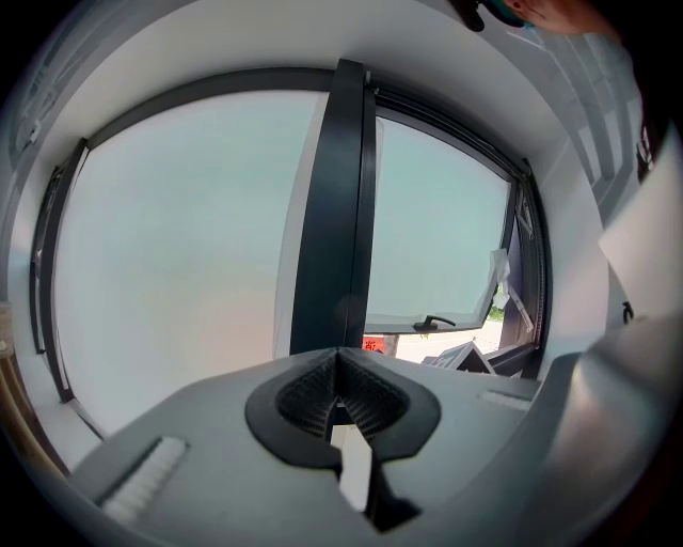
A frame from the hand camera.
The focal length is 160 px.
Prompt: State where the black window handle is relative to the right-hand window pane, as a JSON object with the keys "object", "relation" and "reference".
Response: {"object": "black window handle", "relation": "at the bottom edge of", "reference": "right-hand window pane"}

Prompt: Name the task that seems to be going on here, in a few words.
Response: Possibly working at or cleaning a window

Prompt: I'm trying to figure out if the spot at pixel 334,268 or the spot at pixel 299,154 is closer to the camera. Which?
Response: That would be the spot at pixel 334,268.

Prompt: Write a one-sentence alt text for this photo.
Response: A fisheye view from above a grey gripper shows a dark-framed window with frosted panes, its right-hand pane tilted open.

